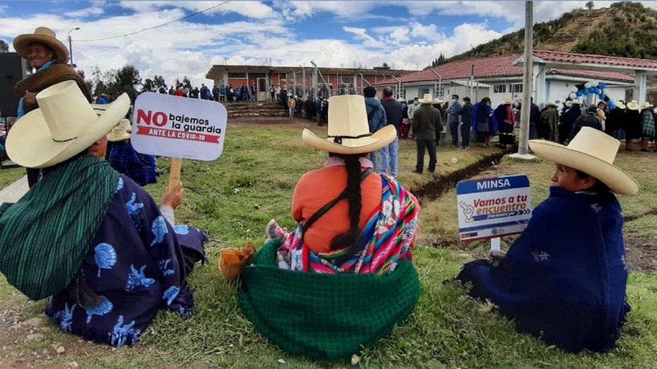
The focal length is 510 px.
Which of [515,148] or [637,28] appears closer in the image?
[515,148]

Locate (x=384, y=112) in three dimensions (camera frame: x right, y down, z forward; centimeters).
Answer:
(96, -122, 863)

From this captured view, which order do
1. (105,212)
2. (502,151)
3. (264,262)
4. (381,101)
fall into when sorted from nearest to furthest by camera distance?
(105,212) → (264,262) → (381,101) → (502,151)

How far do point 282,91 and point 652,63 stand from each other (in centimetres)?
1866

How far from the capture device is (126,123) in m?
6.99

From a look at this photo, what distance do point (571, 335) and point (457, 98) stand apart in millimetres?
12681

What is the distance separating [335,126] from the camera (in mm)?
3082

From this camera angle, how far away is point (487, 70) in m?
25.4

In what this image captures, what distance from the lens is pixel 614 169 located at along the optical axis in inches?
106

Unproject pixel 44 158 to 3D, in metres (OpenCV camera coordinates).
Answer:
(-1.45, -0.13, 2.59)

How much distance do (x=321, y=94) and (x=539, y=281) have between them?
990 inches

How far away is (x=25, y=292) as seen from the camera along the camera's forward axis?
8.57 ft

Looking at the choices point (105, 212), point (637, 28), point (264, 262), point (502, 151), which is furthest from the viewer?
point (637, 28)

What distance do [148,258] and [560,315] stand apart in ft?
7.73

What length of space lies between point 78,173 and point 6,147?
595 mm

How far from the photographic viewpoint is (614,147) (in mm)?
2844

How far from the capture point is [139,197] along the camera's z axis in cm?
276

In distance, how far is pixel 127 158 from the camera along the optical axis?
7.08 metres

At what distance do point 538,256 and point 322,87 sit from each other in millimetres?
26794

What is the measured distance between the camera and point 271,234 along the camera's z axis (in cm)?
341

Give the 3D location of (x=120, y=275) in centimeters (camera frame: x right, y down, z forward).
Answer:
(-112, 49, 273)

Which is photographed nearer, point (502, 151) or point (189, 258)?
point (189, 258)
